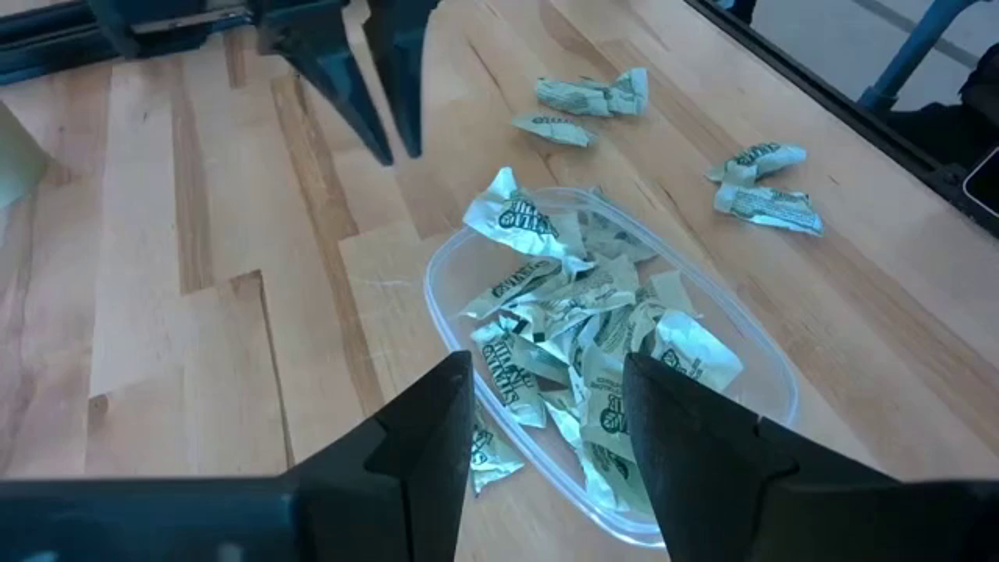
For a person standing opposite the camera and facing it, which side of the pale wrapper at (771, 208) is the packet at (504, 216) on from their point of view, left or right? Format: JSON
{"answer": "right"}

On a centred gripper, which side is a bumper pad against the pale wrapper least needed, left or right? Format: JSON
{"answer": "left"}

